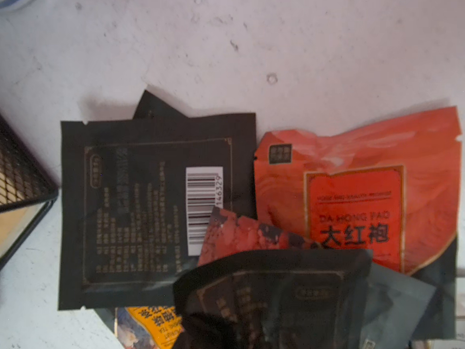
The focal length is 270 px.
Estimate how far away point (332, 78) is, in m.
0.110
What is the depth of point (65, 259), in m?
0.126
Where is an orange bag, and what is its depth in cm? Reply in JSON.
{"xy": [363, 188], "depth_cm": 10.5}
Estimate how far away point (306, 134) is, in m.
0.114
